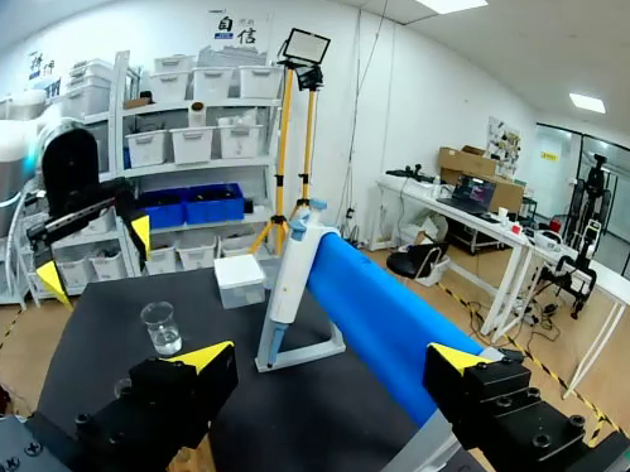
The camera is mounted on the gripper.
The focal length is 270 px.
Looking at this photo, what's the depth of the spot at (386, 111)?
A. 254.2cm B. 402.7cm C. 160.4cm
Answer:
A.
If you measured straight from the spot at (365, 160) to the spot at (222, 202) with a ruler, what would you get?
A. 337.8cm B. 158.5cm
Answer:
B.
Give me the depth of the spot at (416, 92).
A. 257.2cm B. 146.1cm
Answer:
A.
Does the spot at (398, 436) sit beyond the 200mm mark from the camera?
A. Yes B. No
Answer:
A.
